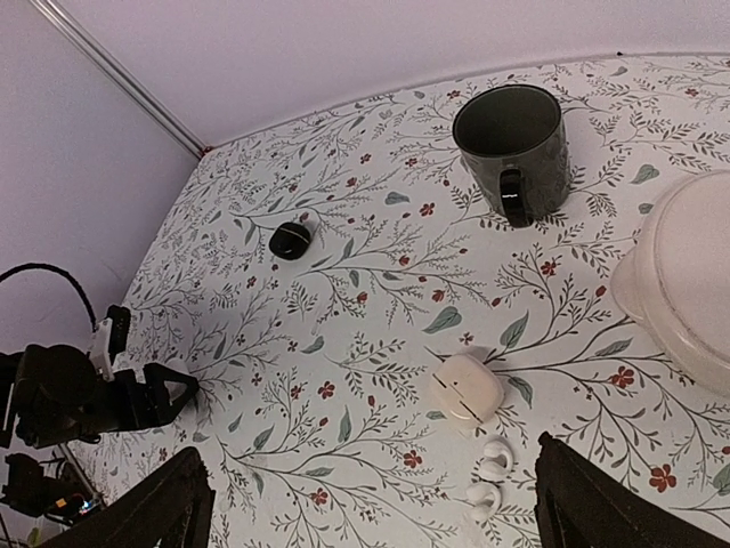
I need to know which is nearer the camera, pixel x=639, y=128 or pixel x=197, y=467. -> pixel x=197, y=467
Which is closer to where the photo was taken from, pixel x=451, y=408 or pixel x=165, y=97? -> pixel x=451, y=408
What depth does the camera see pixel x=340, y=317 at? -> approx. 37.1 centimetres
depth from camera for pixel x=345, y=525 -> approx. 26.1 centimetres
